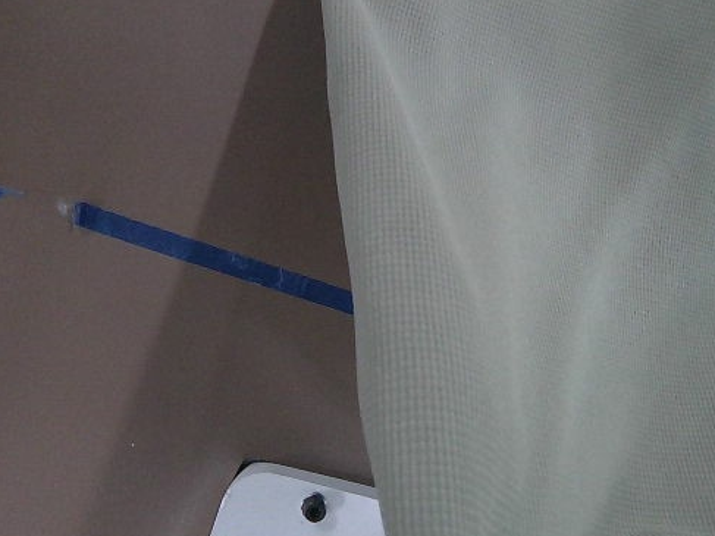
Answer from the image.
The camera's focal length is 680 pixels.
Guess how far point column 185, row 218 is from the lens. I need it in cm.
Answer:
29.8 centimeters
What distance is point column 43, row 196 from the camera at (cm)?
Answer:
28.9 centimeters
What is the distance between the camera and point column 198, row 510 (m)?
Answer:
0.306 meters
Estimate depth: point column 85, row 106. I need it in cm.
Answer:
28.8 centimeters
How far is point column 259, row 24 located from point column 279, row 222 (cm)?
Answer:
8.3 centimeters
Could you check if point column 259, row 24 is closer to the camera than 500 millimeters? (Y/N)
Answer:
Y
